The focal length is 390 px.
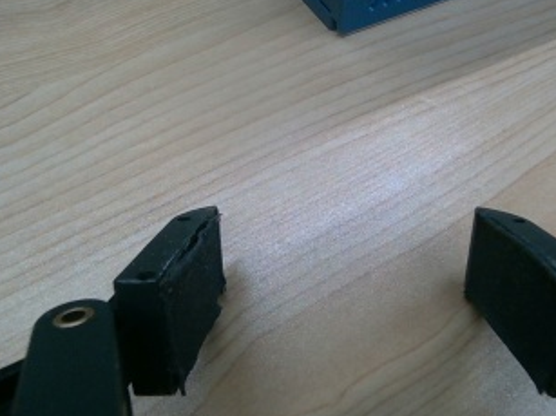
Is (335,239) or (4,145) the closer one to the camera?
(335,239)

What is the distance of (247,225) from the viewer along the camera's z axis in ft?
0.381

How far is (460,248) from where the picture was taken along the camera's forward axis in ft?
0.354

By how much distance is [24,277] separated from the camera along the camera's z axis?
0.112m

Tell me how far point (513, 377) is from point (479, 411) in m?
0.012

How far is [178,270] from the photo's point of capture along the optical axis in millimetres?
71

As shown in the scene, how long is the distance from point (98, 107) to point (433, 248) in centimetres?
12.2

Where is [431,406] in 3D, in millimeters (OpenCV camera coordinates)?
(36, 46, 89)

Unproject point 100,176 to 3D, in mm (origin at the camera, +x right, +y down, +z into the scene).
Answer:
(-56, -10, 128)

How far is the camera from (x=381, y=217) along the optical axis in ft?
0.375

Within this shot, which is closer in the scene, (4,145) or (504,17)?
(4,145)

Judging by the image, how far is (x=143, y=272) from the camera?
6.9 centimetres

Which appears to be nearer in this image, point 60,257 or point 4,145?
point 60,257

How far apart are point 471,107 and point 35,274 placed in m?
0.147

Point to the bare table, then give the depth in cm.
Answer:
[196, 104], 14.2 cm

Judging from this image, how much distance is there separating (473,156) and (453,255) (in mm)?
37

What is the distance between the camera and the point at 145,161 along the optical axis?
130mm

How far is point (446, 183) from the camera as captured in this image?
4.67 inches
